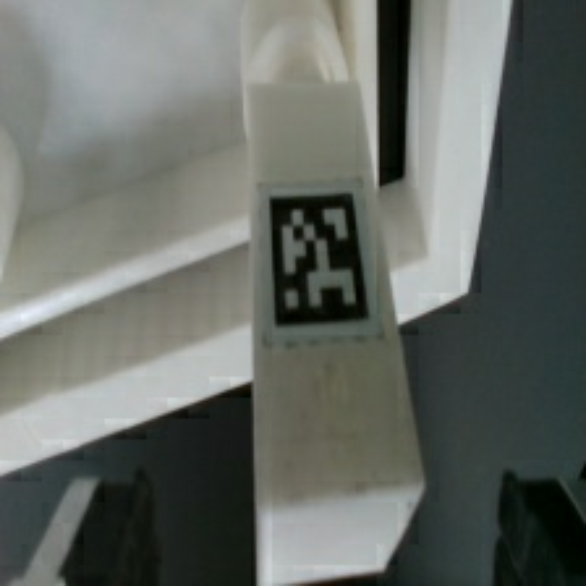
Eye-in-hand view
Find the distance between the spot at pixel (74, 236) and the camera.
15.5 centimeters
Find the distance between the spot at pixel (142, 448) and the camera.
23.4 centimeters
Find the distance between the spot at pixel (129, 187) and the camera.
16.0 centimeters
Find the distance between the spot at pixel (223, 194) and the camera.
15.0 centimeters
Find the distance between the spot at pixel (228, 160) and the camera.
15.7 centimeters
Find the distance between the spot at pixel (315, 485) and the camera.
7.3 centimeters
